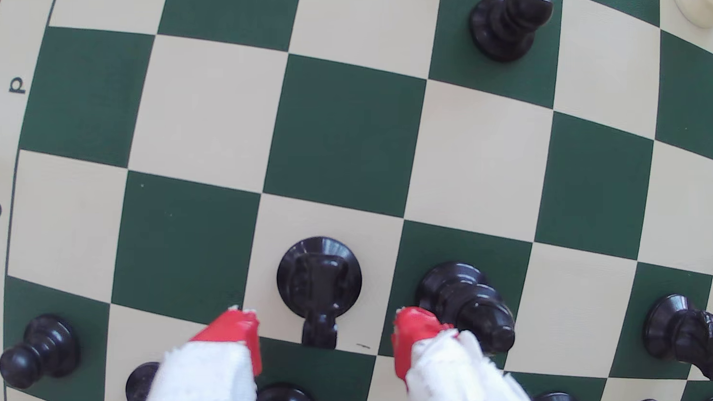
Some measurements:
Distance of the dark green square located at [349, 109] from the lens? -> 15.1 centimeters
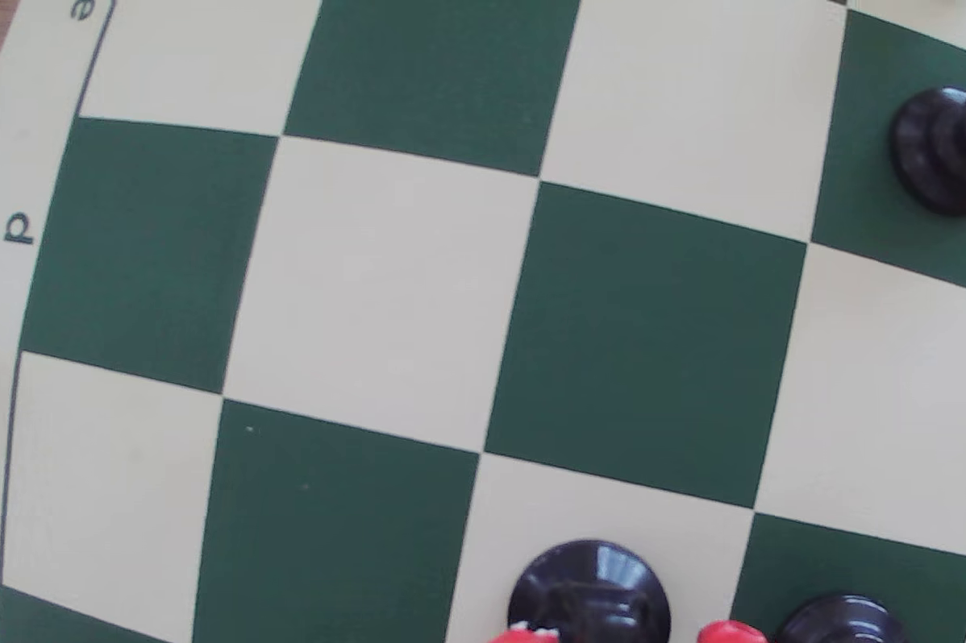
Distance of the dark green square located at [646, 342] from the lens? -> 13.0 centimeters
